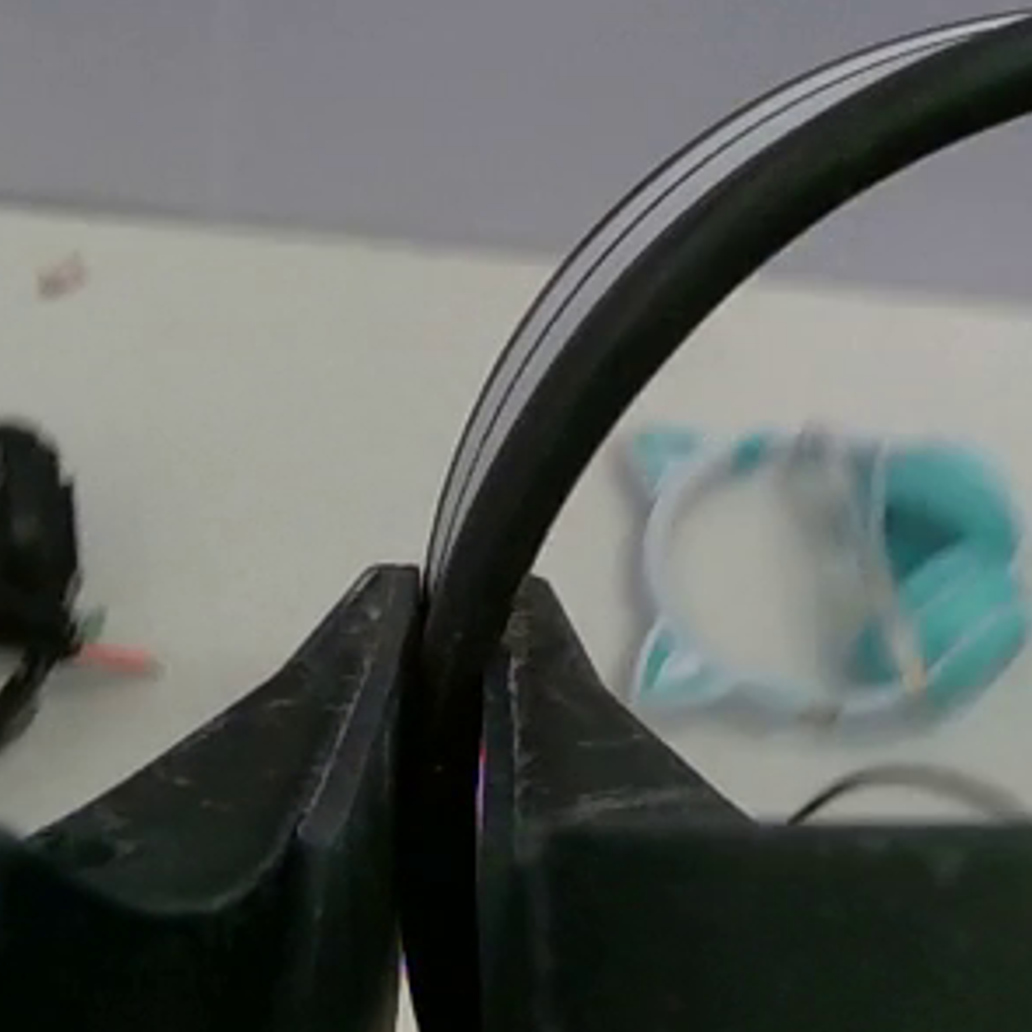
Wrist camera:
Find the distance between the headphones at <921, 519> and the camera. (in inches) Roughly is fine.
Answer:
28 inches
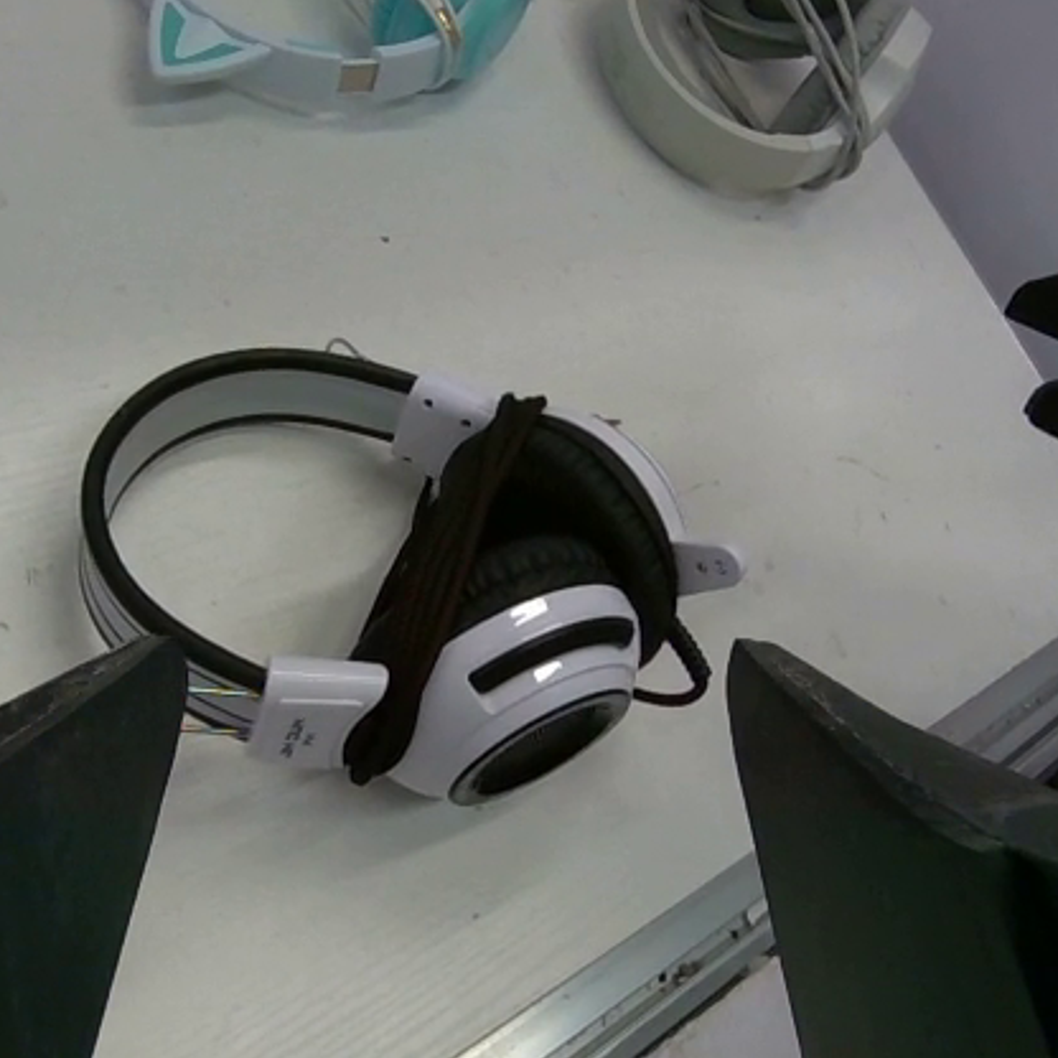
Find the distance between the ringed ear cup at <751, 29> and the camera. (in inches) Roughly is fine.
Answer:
25 inches
